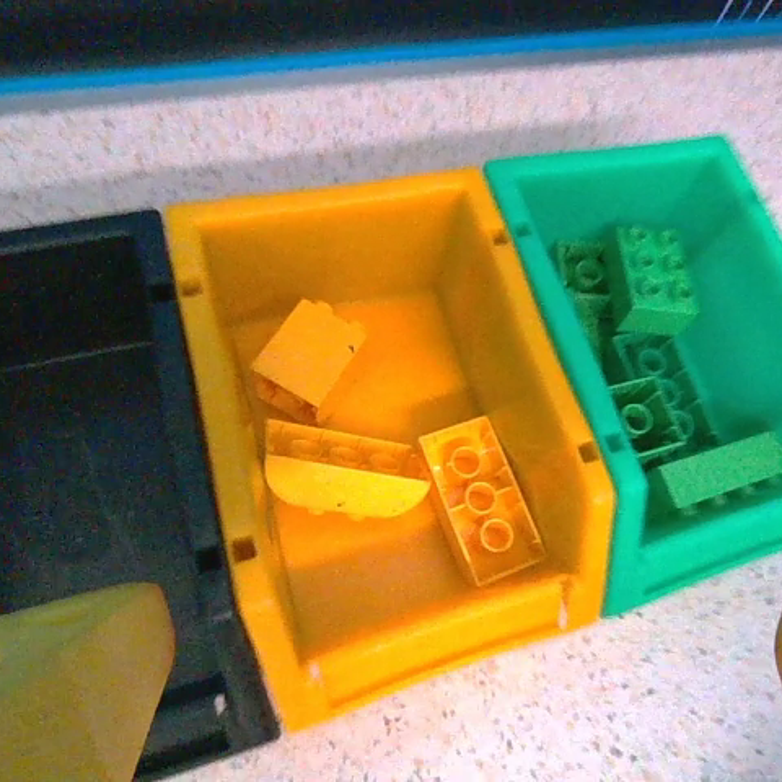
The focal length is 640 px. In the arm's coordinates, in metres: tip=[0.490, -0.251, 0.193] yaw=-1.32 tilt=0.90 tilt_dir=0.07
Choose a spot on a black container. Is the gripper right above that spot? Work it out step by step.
Black container: at (77, 489)
Going straight down, the gripper lands at: (386, 645)
Offset right in the image ≈ -0.122 m
Offset up in the image ≈ 0.057 m
Image right, in the arm's axes = (cos(yaw), sin(yaw)) = (cos(-1.32), sin(-1.32)) = (0.248, -0.969)
Image up, in the arm's axes = (-sin(yaw), cos(yaw)) = (0.969, 0.248)
Move = offset right × image right + offset up × image up = -0.122 × (0.248, -0.969) + 0.057 × (0.969, 0.248) = (0.025, 0.132) m
Target = tip + move = (0.490, -0.251) + (0.025, 0.132) = (0.515, -0.119) m
Length of the move = √(0.025² + 0.132²) = 0.134 m
Lined up (within 0.02 m)? 0.134 ≥ 0.02, so no
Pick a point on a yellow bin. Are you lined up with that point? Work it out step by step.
Yellow bin: at (359, 606)
Going straight down, the gripper lands at: (386, 645)
Offset right in the image ≈ -0.007 m
Offset up in the image ≈ 0.015 m
Image right, in the arm's axes = (cos(yaw), sin(yaw)) = (cos(-1.32), sin(-1.32)) = (0.248, -0.969)
Image up, in the arm's axes = (-sin(yaw), cos(yaw)) = (0.969, 0.248)
Move = offset right × image right + offset up × image up = -0.007 × (0.248, -0.969) + 0.015 × (0.969, 0.248) = (0.013, 0.011) m
Target = tip + move = (0.490, -0.251) + (0.013, 0.011) = (0.503, -0.240) m
Length of the move = √(0.013² + 0.011²) = 0.017 m
Lined up (within 0.02 m)? 0.017 < 0.02, so yes
